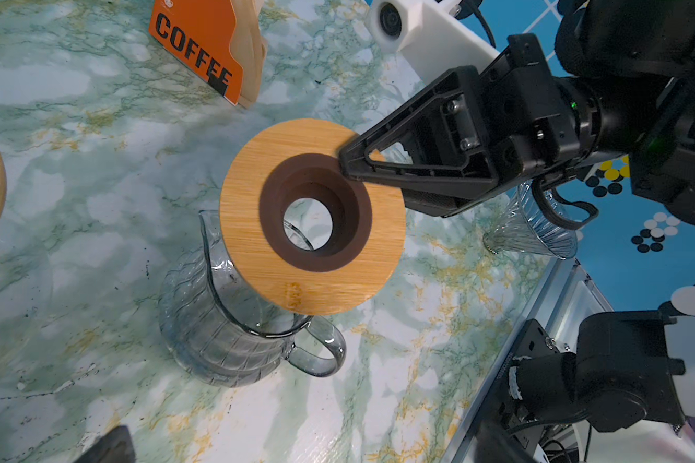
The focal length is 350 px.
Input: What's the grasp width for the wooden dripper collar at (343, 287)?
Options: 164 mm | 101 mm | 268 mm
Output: 101 mm
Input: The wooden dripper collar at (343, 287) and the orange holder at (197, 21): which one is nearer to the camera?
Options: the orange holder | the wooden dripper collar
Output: the wooden dripper collar
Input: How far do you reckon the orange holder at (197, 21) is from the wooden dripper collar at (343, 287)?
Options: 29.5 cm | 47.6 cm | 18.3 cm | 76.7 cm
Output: 29.5 cm
